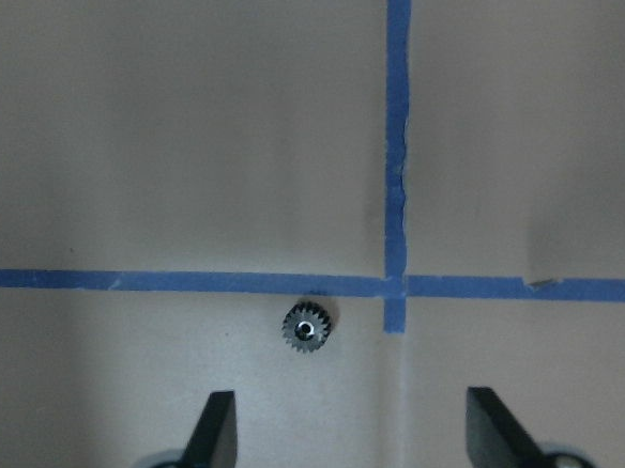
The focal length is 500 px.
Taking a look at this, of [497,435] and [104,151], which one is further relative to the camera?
[104,151]

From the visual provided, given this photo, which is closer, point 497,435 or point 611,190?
point 497,435

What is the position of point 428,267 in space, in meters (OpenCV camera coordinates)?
(0.052, 0.015, 0.222)

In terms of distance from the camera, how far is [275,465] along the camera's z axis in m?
0.250

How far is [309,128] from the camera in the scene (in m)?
0.223

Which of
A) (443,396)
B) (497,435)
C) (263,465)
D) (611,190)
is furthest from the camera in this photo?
(263,465)

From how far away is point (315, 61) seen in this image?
21.8 cm

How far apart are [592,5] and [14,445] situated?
1.175 feet

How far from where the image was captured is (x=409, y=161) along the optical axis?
21.7cm

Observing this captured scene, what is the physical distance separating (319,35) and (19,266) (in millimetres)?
193

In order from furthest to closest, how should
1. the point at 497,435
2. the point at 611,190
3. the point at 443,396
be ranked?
1. the point at 443,396
2. the point at 611,190
3. the point at 497,435

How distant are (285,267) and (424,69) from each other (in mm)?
107

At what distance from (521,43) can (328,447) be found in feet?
0.663

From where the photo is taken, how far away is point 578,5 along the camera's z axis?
0.644ft

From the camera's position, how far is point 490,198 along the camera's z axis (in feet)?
0.698

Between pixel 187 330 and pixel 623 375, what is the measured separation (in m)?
0.199

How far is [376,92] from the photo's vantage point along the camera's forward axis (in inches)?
8.47

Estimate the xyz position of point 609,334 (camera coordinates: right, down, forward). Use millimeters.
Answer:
(127, 43, 212)

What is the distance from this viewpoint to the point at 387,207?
22.1 cm

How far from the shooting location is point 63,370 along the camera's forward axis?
10.45 inches

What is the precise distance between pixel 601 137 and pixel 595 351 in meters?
0.091

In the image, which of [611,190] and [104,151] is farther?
[104,151]

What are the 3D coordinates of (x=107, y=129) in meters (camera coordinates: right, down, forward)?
(-0.099, -0.051, 0.241)
